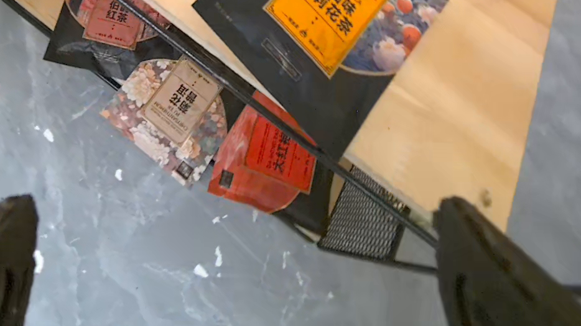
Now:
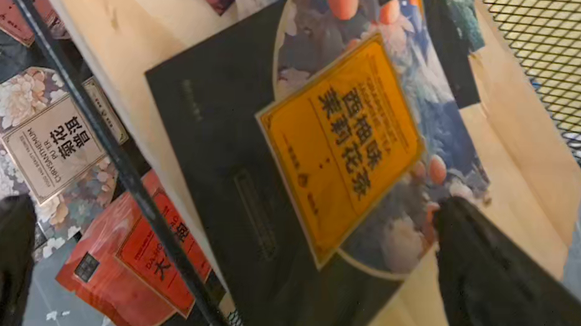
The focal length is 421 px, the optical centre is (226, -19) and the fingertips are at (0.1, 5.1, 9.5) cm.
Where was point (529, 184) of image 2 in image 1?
out of view
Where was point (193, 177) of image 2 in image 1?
[237, 51]
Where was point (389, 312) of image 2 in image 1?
[389, 92]
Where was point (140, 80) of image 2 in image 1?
[191, 10]
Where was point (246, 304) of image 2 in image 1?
[291, 106]
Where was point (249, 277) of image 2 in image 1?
[292, 90]
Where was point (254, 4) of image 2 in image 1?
out of view
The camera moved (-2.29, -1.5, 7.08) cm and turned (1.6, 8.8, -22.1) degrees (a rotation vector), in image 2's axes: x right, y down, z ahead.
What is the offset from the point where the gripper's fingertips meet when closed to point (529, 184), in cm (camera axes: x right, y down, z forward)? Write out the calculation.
In image 1: out of view, so can't triangulate
Estimated depth ≈ 16.0 cm
Right of the camera ≈ 11.5 cm
Down from the camera ≈ 7.2 cm
From the fingertips = (right, down, depth) - fingertips = (11.5, 7.2, 16.0) - (0.1, 5.1, 9.5) = (11.4, 2.1, 6.5) cm
Is that point where the fingertips would close? no
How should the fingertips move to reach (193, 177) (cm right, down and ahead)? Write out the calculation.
In image 1: (237, 51)
Lens distortion: small
Without the rotation = (237, 51) rotated by (-1.6, -8.8, 22.1) degrees = (143, 50)
Disparity in y = 50 - 177 = -127 px
Pixels from centre = 50 - (-19) = 69 px
Depth = (focal length × move down - pixels from centre × move ahead) / disparity = (421 × (-1.5) - 69 × 7.08) / (-127) = (-631.5 - 488.52) / (-127) = -1120.02 / (-127) = 8.8 cm
Right of the camera ≈ -0.7 cm
Down from the camera ≈ 3.8 cm
From the fingertips = (right, down, depth) - fingertips = (-0.7, 3.8, 8.8) - (0.1, 5.1, 9.5) = (-0.8, -1.3, -0.7) cm
Is that point where the fingertips would close? maybe
